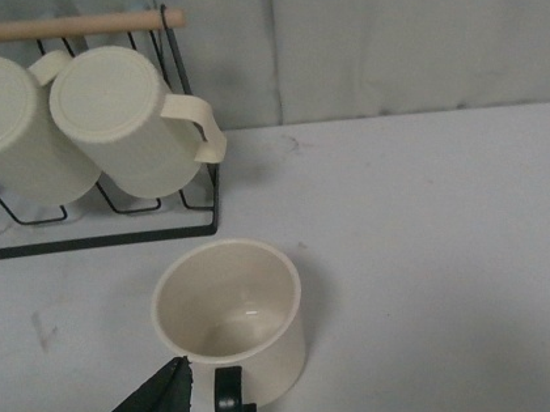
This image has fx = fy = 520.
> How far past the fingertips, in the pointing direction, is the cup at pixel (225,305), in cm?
24.8 centimetres
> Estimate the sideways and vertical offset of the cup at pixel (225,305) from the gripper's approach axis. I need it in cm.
left: 9.8 centimetres, down: 17.3 centimetres
